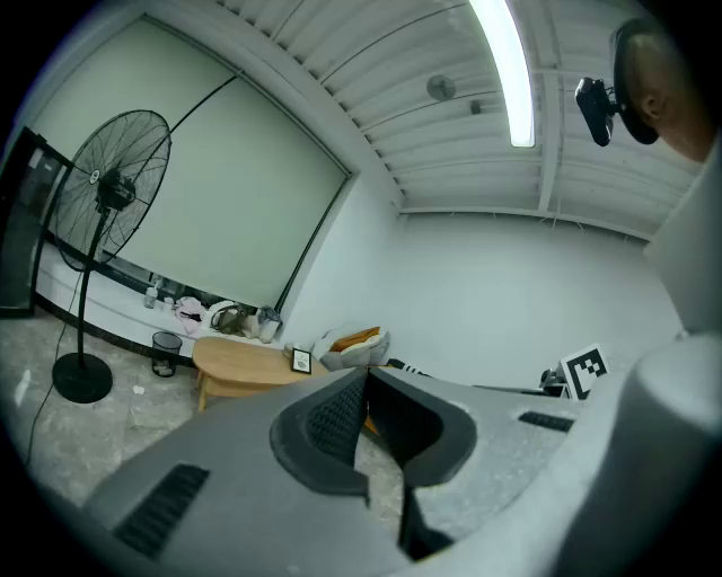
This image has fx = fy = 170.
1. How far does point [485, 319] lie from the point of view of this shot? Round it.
Approximately 151 centimetres.
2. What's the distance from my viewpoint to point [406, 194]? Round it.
Approximately 244 centimetres.
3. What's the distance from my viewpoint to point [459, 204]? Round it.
Approximately 198 centimetres.
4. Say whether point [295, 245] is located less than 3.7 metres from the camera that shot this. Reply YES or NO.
YES.
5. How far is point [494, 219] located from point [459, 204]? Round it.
Approximately 49 centimetres.
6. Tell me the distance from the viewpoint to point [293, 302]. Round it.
Approximately 164 centimetres.
